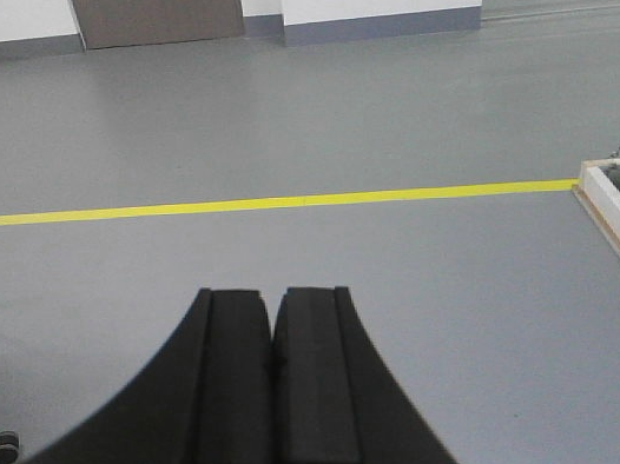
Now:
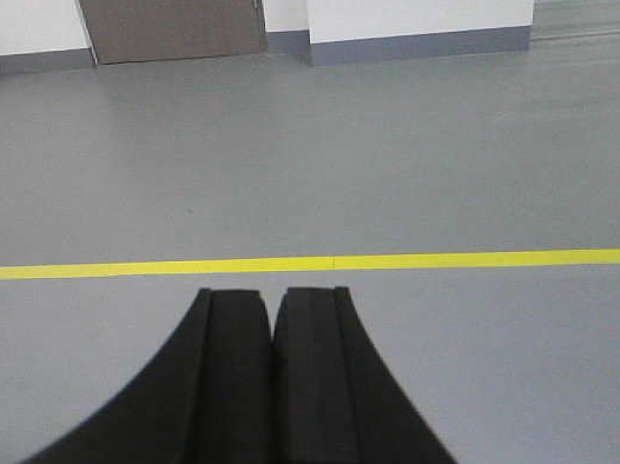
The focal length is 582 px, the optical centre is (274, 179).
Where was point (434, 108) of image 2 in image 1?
[394, 79]
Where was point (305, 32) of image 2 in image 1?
[279, 16]
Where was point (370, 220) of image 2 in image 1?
[335, 168]
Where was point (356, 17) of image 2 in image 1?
[325, 0]
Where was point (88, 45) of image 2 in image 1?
[78, 31]
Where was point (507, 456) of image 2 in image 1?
[438, 326]
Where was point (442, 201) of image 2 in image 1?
[397, 151]
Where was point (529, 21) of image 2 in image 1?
[479, 3]
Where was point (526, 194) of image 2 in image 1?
[468, 144]
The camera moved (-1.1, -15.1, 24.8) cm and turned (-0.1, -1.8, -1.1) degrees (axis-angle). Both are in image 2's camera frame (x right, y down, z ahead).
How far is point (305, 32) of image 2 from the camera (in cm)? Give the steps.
In image 1: (279, 16)
Lens distortion: small
With the camera's turn undone = (279, 16) rotated by (0.1, 1.8, 1.1) degrees = (300, 15)
Shift in y = 15 − 32 = -17 px
Pixels from centre = 15 − 179 = -164 px
Depth = (focal length × move down − pixels from centre × move ahead) / shift = (582 × (-15.1) − (-164) × 24.8) / (-17) = (-8788.2 − (-4067.2)) / (-17) = -4721 / (-17) = 277.7 cm
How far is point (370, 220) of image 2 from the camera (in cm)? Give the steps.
In image 1: (335, 168)
Lens distortion: small
With the camera's turn undone = (335, 168) rotated by (0.1, 1.8, 1.1) degrees = (354, 168)
Shift in y = 168 − 220 = -52 px
Pixels from centre = 168 − 179 = -11 px
Depth = (focal length × move down − pixels from centre × move ahead) / shift = (582 × (-15.1) − (-11) × 24.8) / (-52) = (-8788.2 − (-272.8)) / (-52) = -8515.4 / (-52) = 163.8 cm
